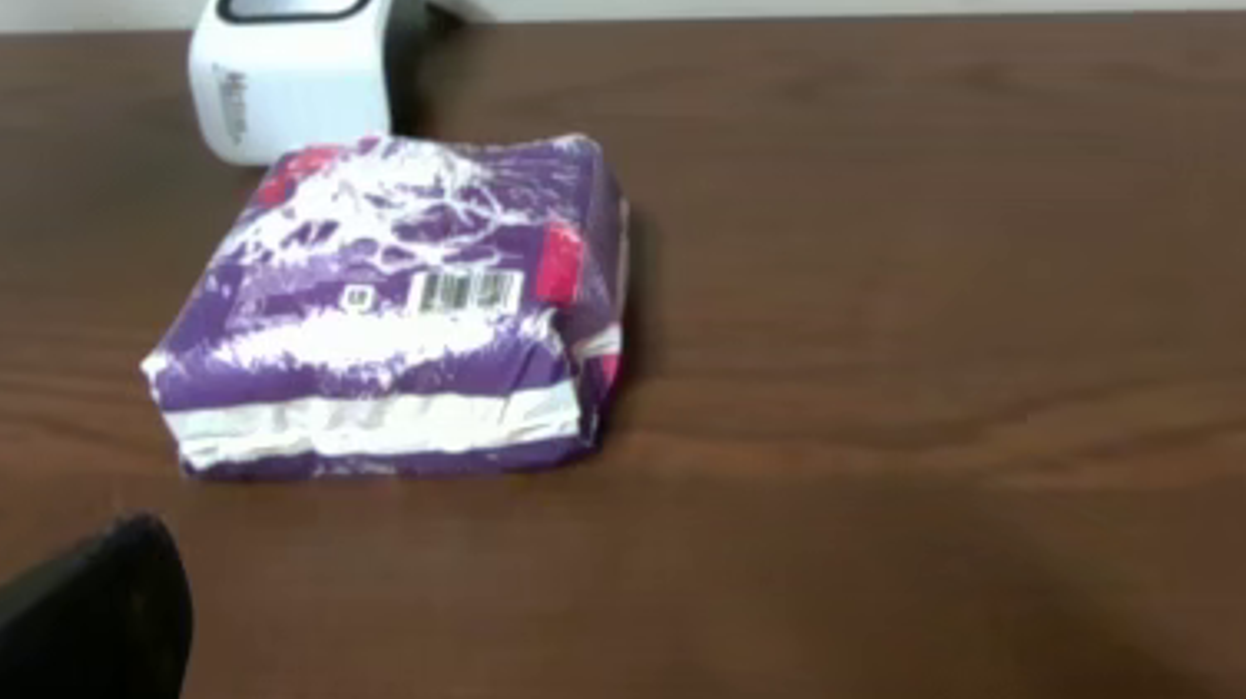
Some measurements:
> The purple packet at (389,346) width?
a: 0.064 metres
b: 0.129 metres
b
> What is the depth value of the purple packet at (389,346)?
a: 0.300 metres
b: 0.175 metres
a
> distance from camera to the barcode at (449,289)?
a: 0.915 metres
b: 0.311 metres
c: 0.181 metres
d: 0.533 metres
b
